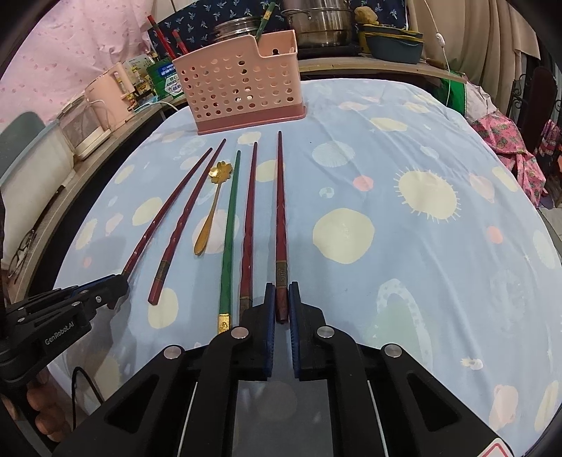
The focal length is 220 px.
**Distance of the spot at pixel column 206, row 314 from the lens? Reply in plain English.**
Along the camera's viewing axis, the spot at pixel column 206, row 314 is 13.7 cm out.

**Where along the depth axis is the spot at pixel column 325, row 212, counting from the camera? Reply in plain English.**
In camera coordinates, the spot at pixel column 325, row 212 has a depth of 17.1 cm.

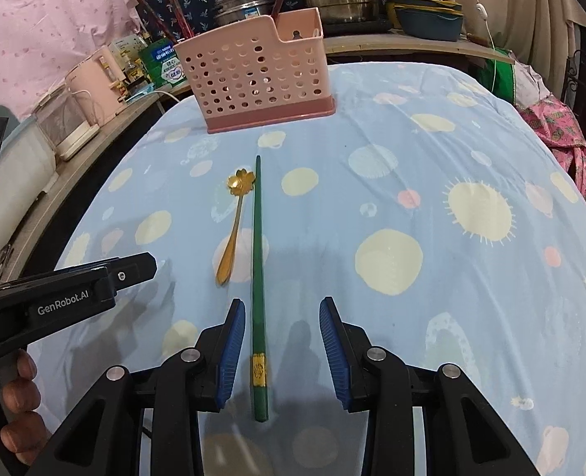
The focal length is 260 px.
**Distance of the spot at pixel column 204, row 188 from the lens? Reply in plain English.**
Along the camera's viewing axis, the spot at pixel column 204, row 188 is 25.4 cm out.

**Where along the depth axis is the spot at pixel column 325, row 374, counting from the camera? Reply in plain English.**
In camera coordinates, the spot at pixel column 325, row 374 has a depth of 12.5 cm.

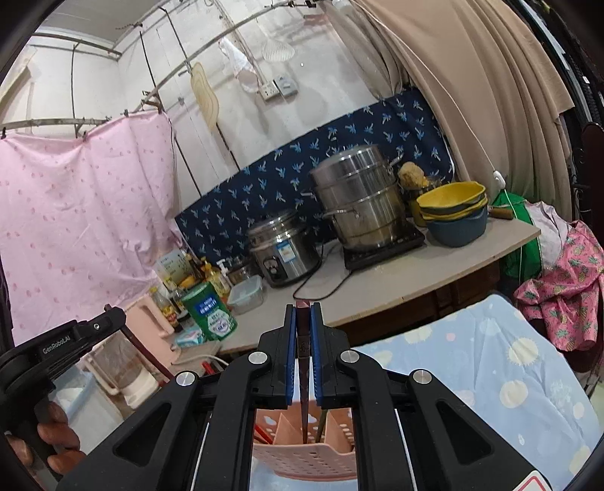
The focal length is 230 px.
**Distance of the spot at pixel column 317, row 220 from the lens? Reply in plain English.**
Along the camera's viewing axis, the spot at pixel column 317, row 220 is 111.6 cm out.

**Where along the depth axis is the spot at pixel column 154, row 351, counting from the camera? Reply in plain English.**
In camera coordinates, the spot at pixel column 154, row 351 has a depth of 60.5 cm.

